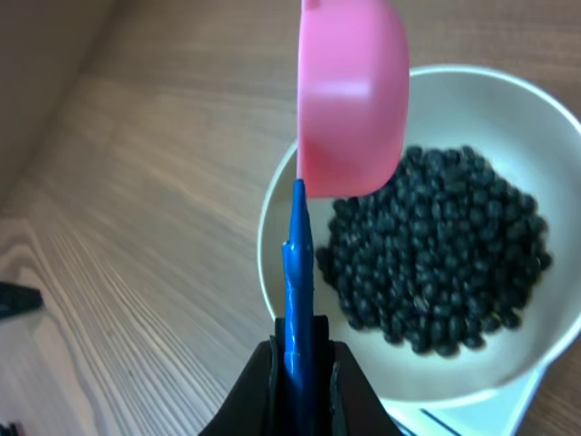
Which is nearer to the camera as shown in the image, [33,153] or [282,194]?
[282,194]

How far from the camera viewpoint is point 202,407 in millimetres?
345

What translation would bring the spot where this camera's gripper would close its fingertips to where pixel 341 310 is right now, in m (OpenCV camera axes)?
(0.029, 0.023, 0.148)

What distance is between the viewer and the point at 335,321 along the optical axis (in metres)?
0.236

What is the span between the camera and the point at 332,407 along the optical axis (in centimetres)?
7.6

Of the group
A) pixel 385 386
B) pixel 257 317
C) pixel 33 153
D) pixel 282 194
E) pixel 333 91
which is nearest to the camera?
pixel 333 91

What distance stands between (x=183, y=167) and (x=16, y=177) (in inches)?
18.95

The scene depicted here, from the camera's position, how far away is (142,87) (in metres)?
0.592

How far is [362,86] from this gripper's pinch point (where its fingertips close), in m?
0.073

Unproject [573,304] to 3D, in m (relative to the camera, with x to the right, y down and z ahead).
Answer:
(0.113, 0.035, 0.152)

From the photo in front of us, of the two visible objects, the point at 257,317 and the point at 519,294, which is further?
the point at 257,317

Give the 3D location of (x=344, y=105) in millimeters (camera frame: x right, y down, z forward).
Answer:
(15, -31, 107)

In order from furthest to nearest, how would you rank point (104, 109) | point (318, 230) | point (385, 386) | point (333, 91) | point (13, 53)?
point (13, 53), point (104, 109), point (318, 230), point (385, 386), point (333, 91)

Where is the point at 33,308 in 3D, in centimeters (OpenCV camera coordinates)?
(-13.6, 4.8, 21.2)

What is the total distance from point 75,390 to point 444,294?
43.5cm

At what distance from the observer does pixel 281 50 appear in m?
0.440

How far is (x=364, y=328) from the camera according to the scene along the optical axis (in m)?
0.236

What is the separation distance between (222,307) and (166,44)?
0.428 m

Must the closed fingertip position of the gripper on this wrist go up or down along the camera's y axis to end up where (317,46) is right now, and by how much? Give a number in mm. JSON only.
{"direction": "up", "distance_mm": 82}

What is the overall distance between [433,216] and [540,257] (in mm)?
57

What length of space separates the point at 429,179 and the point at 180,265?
0.921 feet

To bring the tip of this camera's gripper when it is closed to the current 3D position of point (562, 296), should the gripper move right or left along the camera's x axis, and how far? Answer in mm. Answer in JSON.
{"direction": "right", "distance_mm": 119}

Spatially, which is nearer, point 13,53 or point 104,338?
point 104,338

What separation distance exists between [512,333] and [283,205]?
14.3 cm

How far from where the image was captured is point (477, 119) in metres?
0.211

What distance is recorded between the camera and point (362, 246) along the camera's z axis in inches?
9.41

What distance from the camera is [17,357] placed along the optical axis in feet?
1.787
